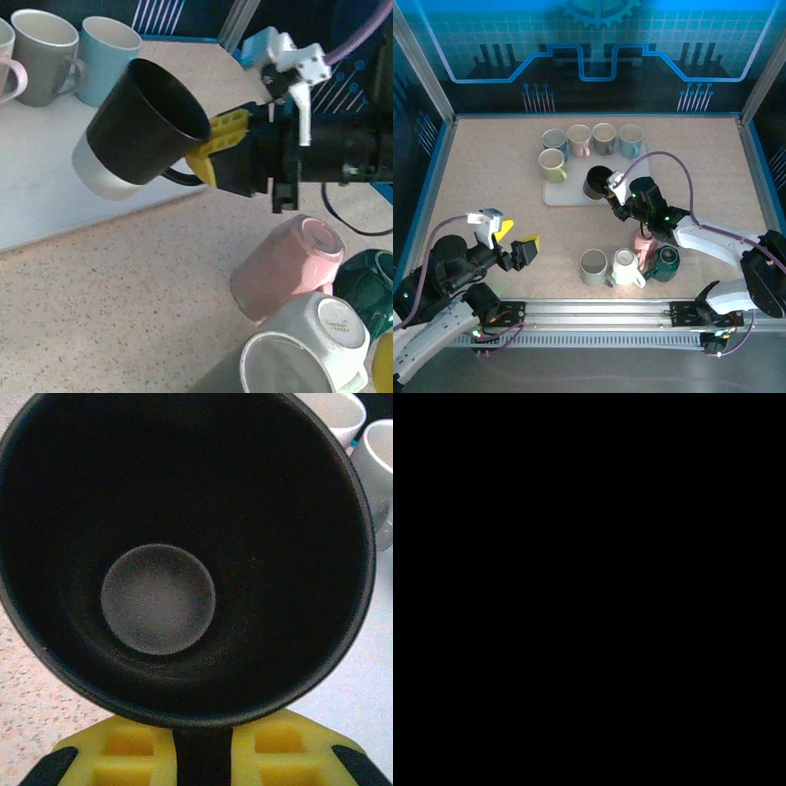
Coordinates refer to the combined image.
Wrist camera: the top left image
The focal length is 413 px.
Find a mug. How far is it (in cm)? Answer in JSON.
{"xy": [142, 133], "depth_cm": 31.2}
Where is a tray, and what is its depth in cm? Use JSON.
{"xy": [25, 198], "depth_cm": 44.1}
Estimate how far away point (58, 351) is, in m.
0.346
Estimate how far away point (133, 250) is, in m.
0.449
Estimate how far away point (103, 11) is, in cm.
77.7
